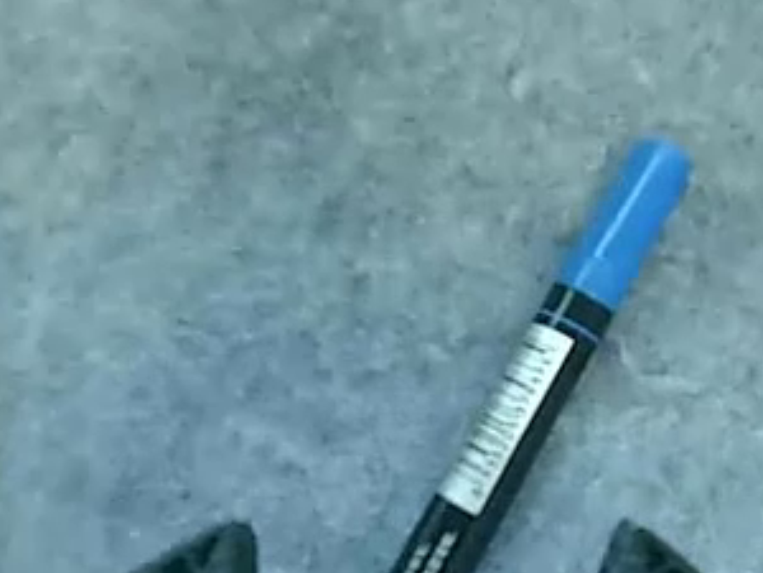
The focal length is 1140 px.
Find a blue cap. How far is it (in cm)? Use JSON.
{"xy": [626, 222], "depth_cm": 17.1}
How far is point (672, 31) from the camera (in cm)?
18.9
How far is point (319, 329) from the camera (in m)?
0.198
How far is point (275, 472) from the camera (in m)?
0.192
